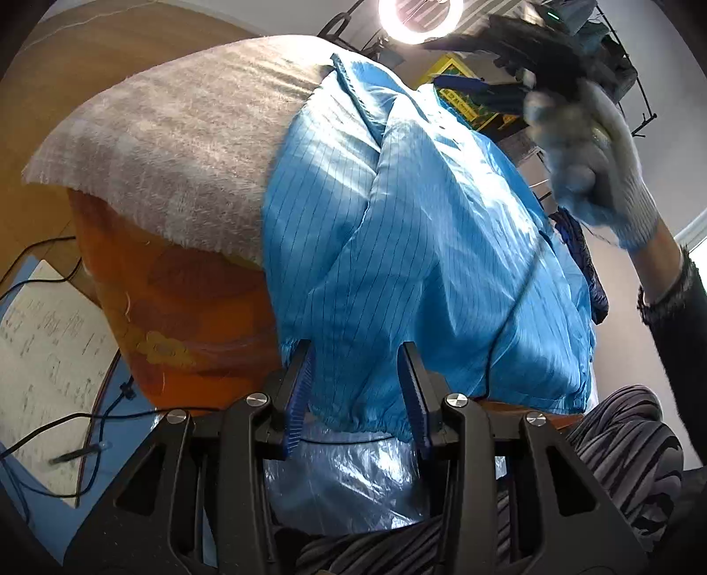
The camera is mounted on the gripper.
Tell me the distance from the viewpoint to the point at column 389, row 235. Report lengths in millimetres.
136 mm
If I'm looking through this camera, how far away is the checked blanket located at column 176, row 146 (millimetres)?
111 mm
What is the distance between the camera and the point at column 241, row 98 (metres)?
0.159 m
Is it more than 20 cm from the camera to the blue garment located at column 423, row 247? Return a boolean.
false
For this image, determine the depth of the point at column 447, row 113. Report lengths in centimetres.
52.5 cm
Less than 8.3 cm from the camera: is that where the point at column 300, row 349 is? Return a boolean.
false
